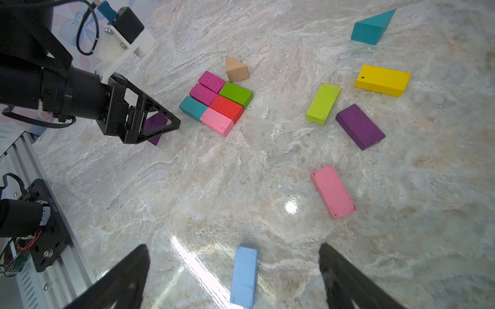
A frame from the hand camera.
Could you tell me how far apart the yellow brick seen at (384,80) and the green brick seen at (317,115) really are?
Answer:
about 0.106 m
Could you tell me how far apart the pink brick seen at (341,206) and the tan triangle seen at (232,65) really are?
Answer:
about 0.281 m
What does the pink brick seen at (341,206) measure across?
Answer:
about 0.031 m
In the real world, how long is the green brick seen at (317,115)?
Answer:
about 0.064 m
